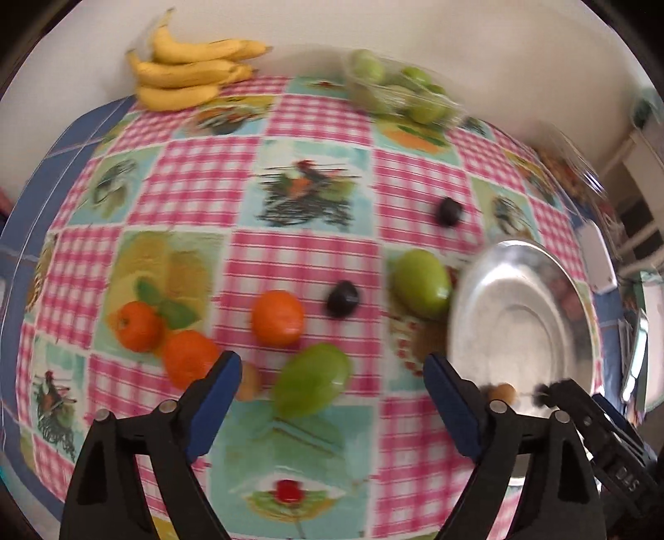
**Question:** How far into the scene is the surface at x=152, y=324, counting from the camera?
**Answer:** 5.7 in

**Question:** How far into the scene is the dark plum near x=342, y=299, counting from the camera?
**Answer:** 6.6 in

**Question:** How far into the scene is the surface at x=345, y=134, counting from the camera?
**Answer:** 10.2 in

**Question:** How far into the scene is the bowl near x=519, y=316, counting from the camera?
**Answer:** 8.1 in

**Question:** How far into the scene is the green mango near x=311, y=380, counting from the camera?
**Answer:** 5.4 in

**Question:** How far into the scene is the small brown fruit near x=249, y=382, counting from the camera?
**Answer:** 5.5 in

